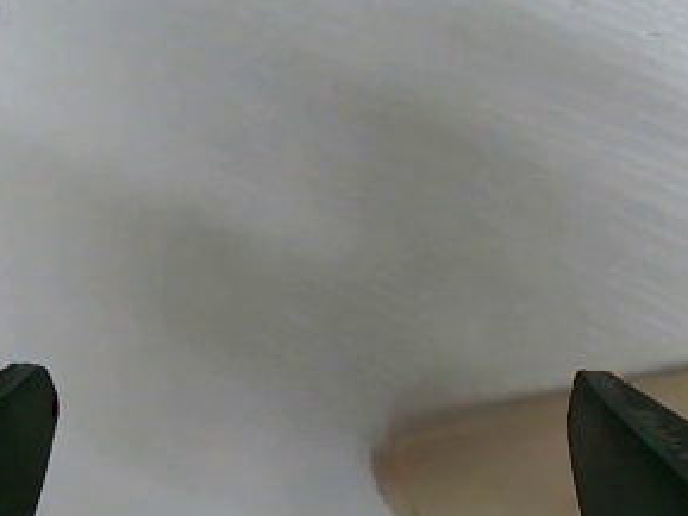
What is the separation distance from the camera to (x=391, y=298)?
236mm

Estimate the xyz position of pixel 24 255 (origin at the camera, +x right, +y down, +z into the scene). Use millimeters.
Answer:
(-88, -1, 257)

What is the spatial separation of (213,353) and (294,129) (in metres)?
0.069

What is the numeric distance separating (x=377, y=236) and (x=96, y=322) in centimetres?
8.6

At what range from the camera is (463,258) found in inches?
8.95

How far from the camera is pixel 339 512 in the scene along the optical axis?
266 millimetres

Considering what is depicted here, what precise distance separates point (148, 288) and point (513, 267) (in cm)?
9.7

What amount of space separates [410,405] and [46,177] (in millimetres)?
113

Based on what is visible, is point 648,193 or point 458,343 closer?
point 648,193

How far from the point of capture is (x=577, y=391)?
147mm

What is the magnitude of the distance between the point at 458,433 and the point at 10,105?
14.5 cm

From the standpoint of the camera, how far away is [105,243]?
0.819 feet

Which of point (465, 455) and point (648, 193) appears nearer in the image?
point (648, 193)

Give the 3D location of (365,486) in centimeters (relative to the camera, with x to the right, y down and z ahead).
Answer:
(0.6, 6.4, 26.1)

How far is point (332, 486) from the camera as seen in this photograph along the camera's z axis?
0.264 metres

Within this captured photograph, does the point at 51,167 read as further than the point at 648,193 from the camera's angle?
Yes

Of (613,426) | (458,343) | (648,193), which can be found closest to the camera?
(613,426)

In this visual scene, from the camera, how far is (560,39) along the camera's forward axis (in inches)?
7.96

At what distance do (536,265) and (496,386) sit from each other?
1.40 inches

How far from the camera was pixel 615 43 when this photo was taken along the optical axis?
20.0 centimetres

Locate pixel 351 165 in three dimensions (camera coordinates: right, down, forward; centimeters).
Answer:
(0.2, -2.2, 22.5)

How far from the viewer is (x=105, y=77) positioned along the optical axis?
0.231m

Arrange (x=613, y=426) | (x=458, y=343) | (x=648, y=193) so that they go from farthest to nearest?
(x=458, y=343), (x=648, y=193), (x=613, y=426)
